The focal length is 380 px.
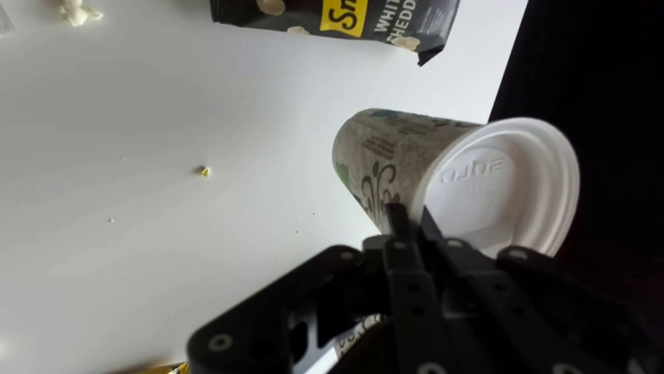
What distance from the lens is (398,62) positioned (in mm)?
311

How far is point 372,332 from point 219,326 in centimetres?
3.6

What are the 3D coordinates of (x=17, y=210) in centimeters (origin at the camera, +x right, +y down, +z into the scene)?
(-21.0, 1.5, 25.2)

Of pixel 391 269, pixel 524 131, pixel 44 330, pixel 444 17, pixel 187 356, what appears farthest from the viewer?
pixel 44 330

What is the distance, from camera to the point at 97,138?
251 mm

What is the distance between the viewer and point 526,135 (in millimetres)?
175

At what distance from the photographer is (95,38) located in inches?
8.90

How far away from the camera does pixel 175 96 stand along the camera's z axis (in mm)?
257

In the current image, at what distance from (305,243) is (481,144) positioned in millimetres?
216

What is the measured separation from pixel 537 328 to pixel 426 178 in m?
0.079

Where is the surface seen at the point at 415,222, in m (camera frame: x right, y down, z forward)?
(0.032, 0.013, 0.150)

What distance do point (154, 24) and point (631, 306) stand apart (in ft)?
0.870

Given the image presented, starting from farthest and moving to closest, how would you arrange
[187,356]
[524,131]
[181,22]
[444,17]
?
[444,17] → [181,22] → [524,131] → [187,356]

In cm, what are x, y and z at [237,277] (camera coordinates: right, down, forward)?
(-8.9, 8.2, 34.8)

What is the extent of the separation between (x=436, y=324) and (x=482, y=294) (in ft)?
0.061

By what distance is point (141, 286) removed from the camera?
314mm

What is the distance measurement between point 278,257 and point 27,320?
0.642 ft

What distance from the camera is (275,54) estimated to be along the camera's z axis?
0.270m

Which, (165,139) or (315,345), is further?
(165,139)

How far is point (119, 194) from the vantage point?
0.273m

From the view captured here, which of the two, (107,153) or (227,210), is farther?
(227,210)

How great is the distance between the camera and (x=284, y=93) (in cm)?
28.5
